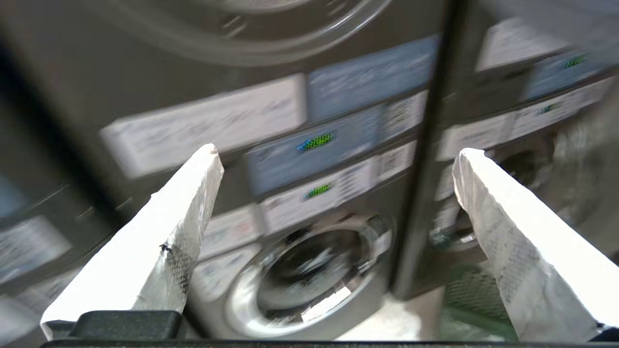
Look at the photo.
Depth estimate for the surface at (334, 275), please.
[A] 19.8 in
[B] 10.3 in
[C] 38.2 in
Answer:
[C] 38.2 in
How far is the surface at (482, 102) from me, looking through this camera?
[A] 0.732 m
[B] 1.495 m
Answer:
[A] 0.732 m
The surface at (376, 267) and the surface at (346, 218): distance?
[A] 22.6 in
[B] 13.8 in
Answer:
[B] 13.8 in
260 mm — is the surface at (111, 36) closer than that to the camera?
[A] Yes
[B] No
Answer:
[B] No
